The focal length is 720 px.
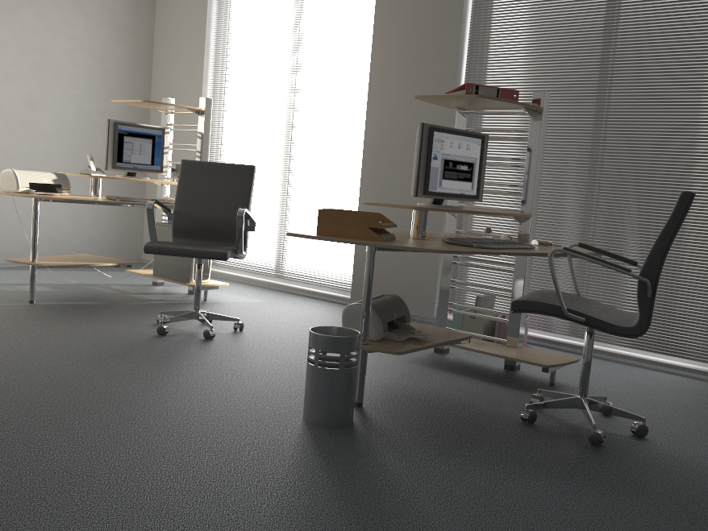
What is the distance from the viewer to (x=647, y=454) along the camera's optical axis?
2835mm

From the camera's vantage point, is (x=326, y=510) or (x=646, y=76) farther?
(x=646, y=76)

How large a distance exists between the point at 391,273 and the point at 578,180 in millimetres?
1596

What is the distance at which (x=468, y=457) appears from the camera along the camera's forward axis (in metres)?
2.64

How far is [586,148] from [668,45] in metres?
0.77

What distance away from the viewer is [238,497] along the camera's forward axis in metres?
2.15

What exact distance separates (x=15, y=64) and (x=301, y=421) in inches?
194

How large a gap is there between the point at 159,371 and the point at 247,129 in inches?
149

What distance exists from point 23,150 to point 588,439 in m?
5.50

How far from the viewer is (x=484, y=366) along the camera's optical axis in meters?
4.11

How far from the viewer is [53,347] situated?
372 cm

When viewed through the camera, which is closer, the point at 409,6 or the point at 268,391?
the point at 268,391

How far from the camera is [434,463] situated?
2553mm

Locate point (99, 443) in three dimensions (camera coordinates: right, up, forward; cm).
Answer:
(-88, -62, 248)

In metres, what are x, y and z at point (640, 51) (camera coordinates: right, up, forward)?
(1.79, 1.34, 4.45)

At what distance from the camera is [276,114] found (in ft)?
21.5

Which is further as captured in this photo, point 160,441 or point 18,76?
point 18,76

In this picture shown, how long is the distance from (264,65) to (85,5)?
183 centimetres

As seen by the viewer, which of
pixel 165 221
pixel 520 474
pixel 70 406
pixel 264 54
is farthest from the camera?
pixel 264 54

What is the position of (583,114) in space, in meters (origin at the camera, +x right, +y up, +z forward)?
(1.51, 1.00, 4.69)

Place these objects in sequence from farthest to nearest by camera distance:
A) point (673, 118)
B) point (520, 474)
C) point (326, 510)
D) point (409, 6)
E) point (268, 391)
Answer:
point (409, 6) → point (673, 118) → point (268, 391) → point (520, 474) → point (326, 510)

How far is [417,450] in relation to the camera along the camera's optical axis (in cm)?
267

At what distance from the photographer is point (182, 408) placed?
9.57 ft
